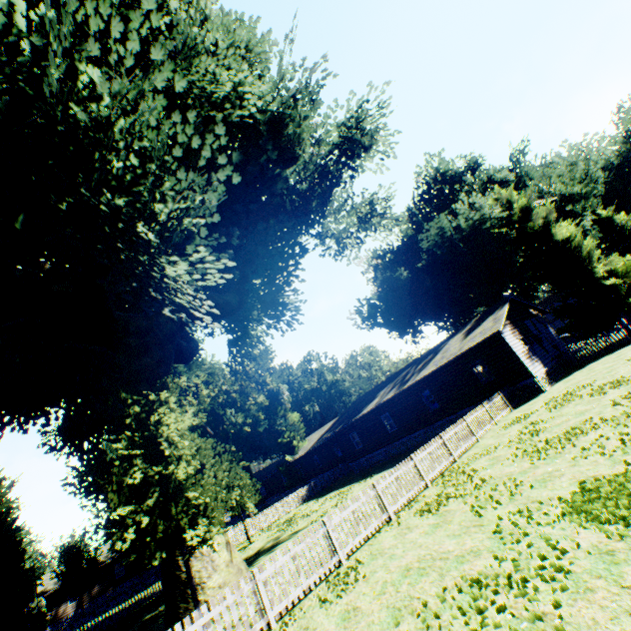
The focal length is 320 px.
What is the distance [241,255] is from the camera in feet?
66.5

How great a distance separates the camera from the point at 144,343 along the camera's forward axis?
16621 mm

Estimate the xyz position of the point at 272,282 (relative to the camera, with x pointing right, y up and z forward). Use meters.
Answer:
(-3.91, 3.00, 28.72)

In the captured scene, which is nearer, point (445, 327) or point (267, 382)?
point (445, 327)

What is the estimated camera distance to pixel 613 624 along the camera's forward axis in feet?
11.2

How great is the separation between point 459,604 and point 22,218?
53.1 feet

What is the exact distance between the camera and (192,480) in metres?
10.2

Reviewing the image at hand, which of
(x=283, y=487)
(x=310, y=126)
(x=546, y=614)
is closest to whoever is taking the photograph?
(x=546, y=614)

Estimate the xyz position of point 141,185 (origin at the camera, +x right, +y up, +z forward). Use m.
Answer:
(-5.97, 4.46, 10.94)

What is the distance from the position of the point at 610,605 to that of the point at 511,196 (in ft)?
103

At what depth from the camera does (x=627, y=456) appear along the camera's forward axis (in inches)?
264

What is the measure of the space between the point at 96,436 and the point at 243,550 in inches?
533

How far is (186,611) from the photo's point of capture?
11004mm

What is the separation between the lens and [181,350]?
2053cm

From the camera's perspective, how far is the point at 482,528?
7016 millimetres

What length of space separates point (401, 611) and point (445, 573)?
1.09 meters

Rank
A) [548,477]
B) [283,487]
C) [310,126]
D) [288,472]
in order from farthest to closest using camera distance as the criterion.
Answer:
[283,487] → [288,472] → [310,126] → [548,477]

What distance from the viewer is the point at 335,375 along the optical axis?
2391 inches

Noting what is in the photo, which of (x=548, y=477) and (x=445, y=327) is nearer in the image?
(x=548, y=477)

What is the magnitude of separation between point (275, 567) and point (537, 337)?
2458 cm

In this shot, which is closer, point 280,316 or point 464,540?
point 464,540

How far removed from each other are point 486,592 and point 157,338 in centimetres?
1663

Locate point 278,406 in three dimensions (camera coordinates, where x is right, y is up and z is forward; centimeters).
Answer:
(-583, -1422, 4962)
